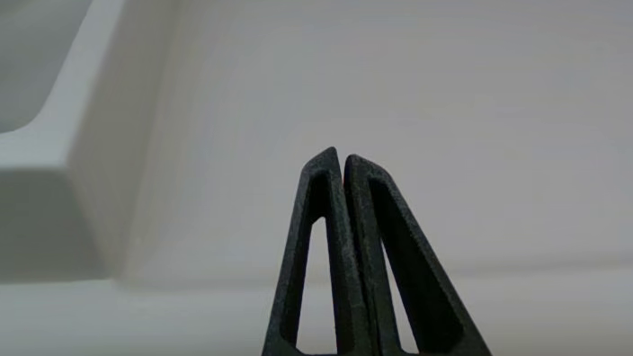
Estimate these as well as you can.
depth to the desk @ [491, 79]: 30.3 cm
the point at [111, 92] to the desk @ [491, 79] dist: 18.9 cm
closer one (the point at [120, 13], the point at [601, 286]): the point at [601, 286]
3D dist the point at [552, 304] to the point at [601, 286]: 2.0 cm
